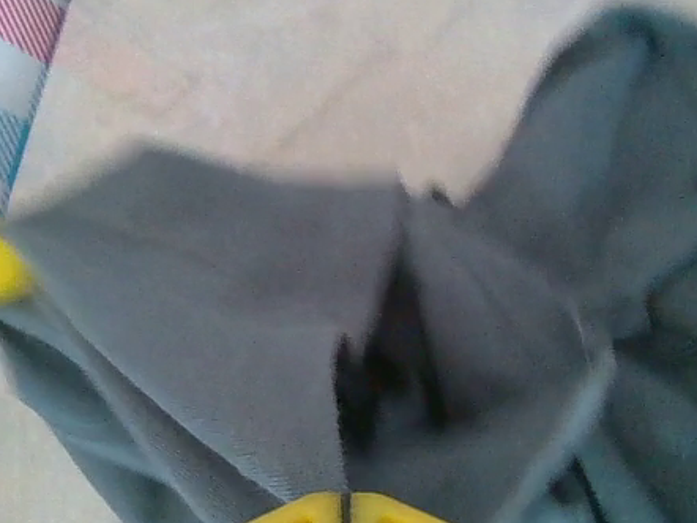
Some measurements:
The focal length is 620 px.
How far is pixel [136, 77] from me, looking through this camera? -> 0.613 m
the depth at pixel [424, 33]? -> 0.395 m
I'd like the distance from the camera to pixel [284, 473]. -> 0.121 m
